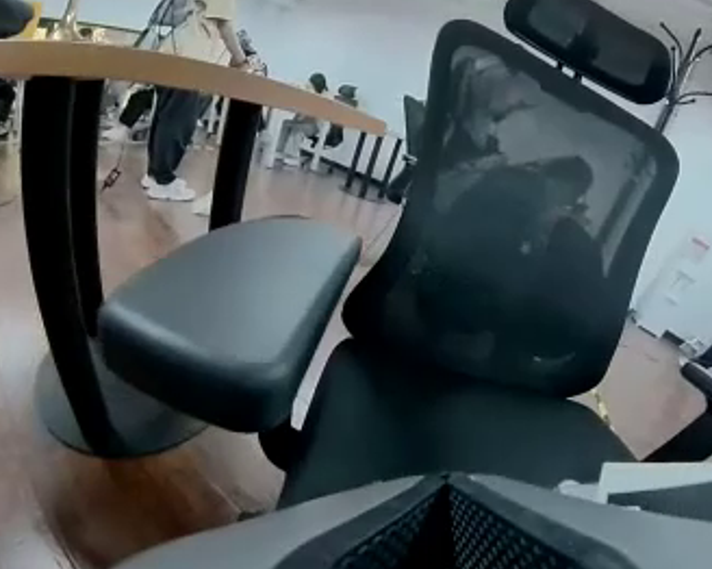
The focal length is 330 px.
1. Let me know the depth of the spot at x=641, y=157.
44.6 centimeters
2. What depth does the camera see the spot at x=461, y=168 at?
46.3 centimeters
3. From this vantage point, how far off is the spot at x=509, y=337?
48.6 centimeters
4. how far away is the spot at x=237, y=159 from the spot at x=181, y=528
76.9 centimeters
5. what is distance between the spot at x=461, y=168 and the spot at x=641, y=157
36.6 centimeters
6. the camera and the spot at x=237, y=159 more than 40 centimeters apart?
Yes
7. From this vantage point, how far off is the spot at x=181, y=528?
53.7 centimeters
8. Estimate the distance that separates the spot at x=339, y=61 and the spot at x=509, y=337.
465.5 centimeters
